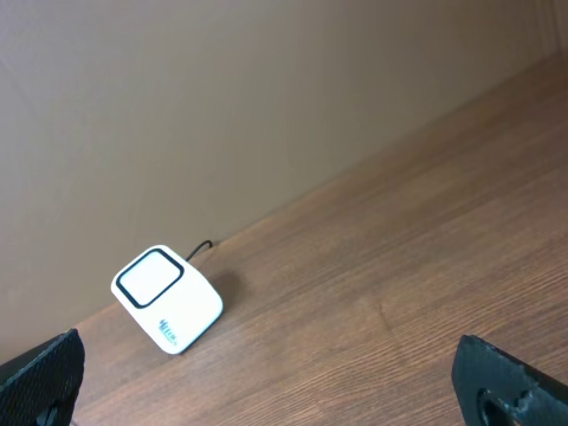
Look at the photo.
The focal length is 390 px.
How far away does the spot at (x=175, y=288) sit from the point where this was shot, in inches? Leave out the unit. 17.5
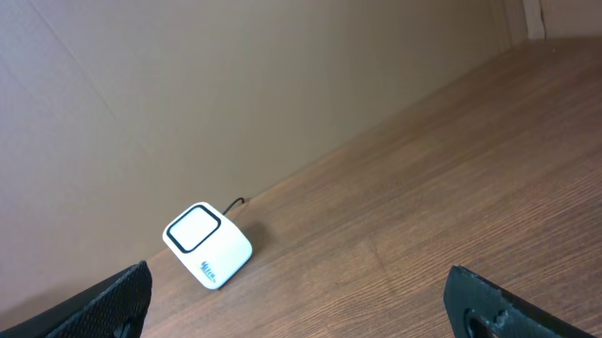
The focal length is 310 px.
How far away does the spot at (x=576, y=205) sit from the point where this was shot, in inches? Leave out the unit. 10.6
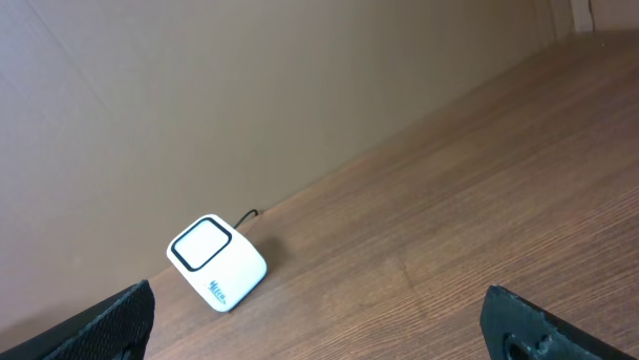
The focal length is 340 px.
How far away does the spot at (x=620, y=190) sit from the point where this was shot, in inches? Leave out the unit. 11.6
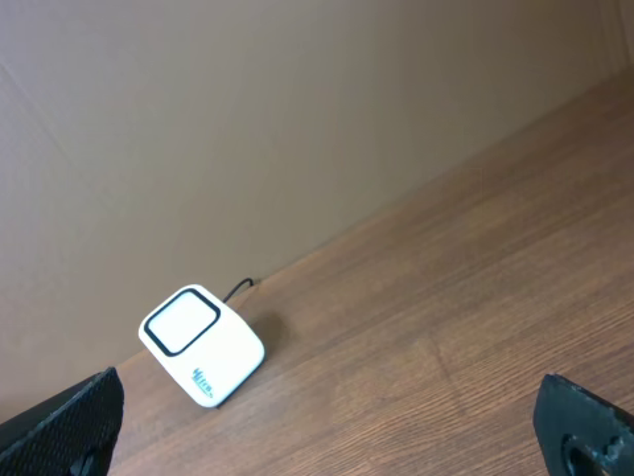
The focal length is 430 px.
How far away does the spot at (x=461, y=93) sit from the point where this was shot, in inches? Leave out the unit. 23.0
